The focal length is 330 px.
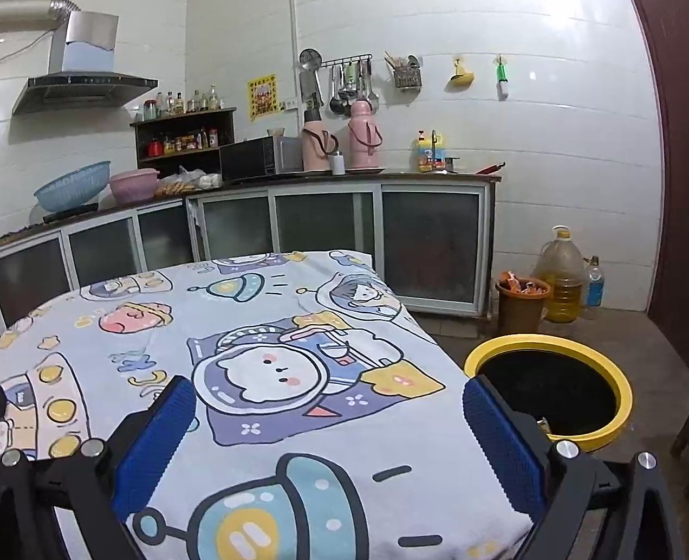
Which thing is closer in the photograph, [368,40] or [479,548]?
[479,548]

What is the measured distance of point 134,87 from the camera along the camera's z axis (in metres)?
1.52

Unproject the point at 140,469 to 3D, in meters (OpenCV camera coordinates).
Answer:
(-0.054, 0.050, 0.066)

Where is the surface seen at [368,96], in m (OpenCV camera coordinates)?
(0.157, -1.124, 1.824)

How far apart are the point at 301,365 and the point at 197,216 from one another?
1.84 metres

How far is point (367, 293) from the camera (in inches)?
24.07

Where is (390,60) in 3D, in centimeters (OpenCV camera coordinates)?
(28.1, -126.8, 161.9)

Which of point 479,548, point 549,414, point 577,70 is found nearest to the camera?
point 479,548

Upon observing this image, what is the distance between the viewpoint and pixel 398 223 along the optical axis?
1460 millimetres

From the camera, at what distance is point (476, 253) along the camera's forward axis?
4.463ft

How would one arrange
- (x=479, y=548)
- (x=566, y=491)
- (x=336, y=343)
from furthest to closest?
1. (x=336, y=343)
2. (x=479, y=548)
3. (x=566, y=491)

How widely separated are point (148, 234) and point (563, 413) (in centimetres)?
207.7

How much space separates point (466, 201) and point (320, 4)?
1.74 meters

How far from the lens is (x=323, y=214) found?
1588 mm

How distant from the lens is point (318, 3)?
1701 mm

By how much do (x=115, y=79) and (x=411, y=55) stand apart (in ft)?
5.67

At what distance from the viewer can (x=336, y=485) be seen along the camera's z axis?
0.709ft

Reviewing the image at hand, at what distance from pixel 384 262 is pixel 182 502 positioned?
1.42m

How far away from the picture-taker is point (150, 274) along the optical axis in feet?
2.61

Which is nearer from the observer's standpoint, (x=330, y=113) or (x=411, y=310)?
(x=411, y=310)

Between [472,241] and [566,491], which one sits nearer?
[566,491]

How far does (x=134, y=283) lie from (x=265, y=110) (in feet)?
6.11

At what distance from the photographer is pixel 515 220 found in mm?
1717
